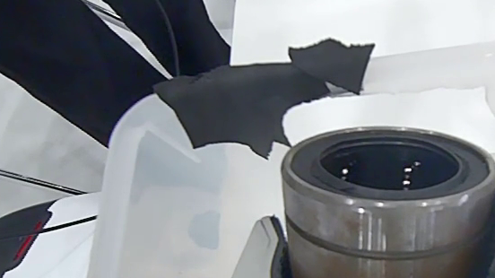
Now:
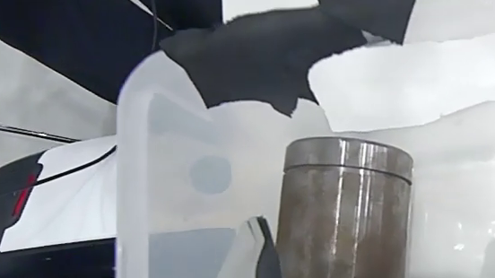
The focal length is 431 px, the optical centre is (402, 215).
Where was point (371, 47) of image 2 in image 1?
[335, 97]
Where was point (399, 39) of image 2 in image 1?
[357, 91]
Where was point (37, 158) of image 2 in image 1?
[47, 206]
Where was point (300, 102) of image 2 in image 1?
[275, 145]
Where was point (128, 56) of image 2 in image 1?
hidden
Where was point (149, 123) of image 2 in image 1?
[138, 159]
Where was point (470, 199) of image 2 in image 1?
hidden
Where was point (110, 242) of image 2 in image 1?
out of view
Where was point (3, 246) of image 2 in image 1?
out of view
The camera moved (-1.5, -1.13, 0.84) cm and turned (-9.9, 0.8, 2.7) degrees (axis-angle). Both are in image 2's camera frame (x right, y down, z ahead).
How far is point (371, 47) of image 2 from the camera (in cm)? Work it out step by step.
Same point in image 1: (335, 97)
Lens distortion: small
With the camera's turn undone = (335, 97) rotated by (9.9, -0.8, -2.7) degrees = (317, 15)
Parallax in x = 317 - 371 = -54 px
Pixels from centre = 317 - 402 = -85 px
Depth = (focal length · move right - pixels from centre · move ahead) / parallax = (431 · (-1.5) - (-85) · 0.84) / (-54) = (-646.5 - (-71.4)) / (-54) = -575.1 / (-54) = 10.7 cm
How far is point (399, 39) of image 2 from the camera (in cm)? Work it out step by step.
Same point in image 1: (357, 91)
Lens distortion: small
With the camera's turn undone = (357, 91) rotated by (9.9, -0.8, -2.7) degrees = (340, 8)
Parallax in x = 340 - 399 = -59 px
Pixels from centre = 340 - 402 = -62 px
Depth = (focal length · move right - pixels from centre · move ahead) / parallax = (431 · (-1.5) - (-62) · 0.84) / (-59) = (-646.5 - (-52.08)) / (-59) = -594.42 / (-59) = 10.1 cm
